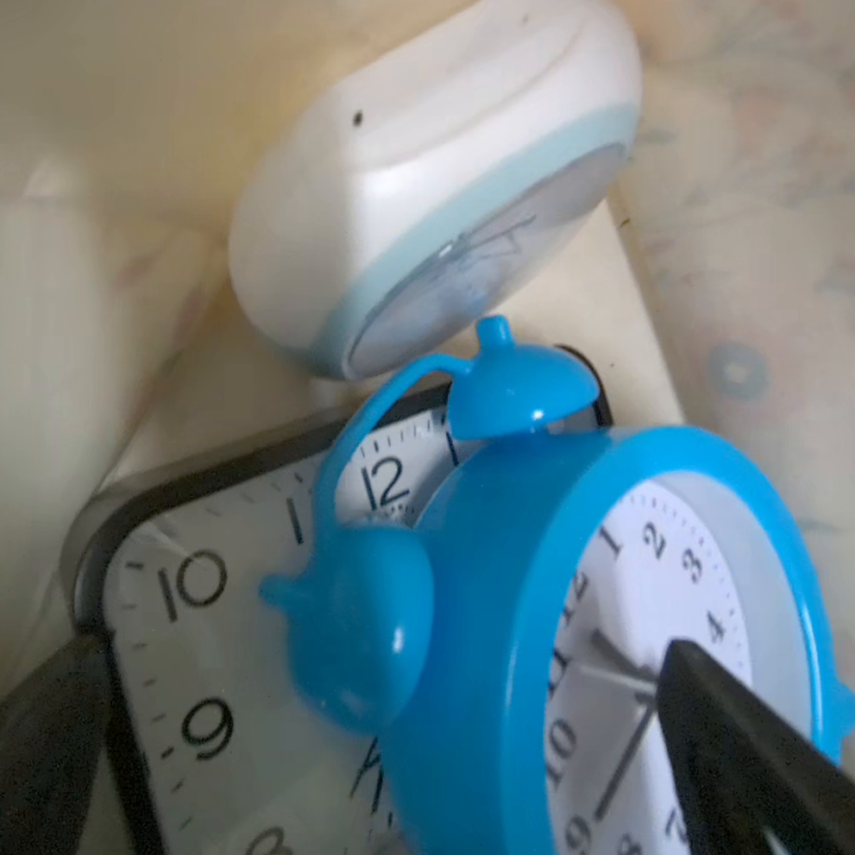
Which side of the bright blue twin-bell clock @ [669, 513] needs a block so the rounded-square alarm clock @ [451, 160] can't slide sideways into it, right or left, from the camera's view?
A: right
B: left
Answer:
B
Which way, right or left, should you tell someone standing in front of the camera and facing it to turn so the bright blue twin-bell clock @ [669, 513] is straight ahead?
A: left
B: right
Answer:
A
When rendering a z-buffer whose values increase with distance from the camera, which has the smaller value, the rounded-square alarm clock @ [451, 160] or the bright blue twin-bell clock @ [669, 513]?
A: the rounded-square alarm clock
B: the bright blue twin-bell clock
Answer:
A
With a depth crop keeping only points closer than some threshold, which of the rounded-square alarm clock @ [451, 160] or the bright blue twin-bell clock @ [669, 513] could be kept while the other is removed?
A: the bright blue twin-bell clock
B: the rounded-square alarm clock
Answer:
B
